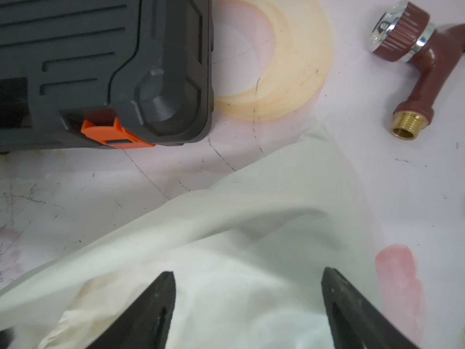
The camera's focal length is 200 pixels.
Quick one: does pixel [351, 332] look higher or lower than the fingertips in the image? Lower
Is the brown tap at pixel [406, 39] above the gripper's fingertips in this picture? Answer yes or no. Yes
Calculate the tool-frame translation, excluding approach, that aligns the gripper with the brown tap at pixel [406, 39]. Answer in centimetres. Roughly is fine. 13 centimetres to the right / 11 centimetres up
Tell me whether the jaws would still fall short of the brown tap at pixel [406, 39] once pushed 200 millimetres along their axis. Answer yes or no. No
